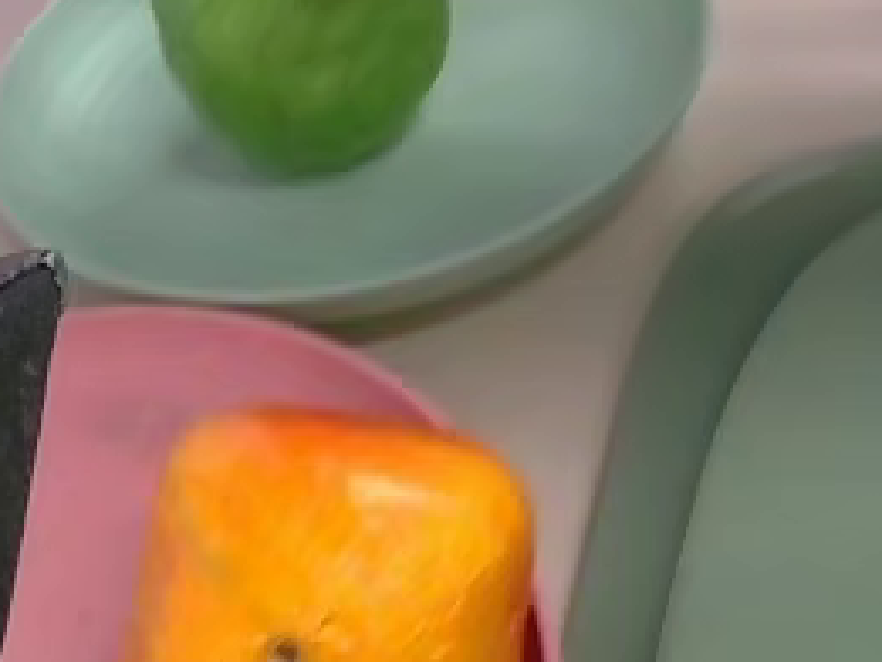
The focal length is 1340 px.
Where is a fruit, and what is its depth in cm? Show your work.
Position in the image: (319, 619)
Endpoints: (135, 601), (523, 656)
Apparent size = √((523 - 135)² + (656 - 601)²) = 392 px
Actual size ≈ 6.0 cm
Distance from the camera = focal length × actual size / apparent size = 1340 × 6.0 / 392 = 20.5 cm
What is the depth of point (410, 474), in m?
0.201
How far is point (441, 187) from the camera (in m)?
0.329
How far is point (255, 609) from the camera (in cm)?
19.0
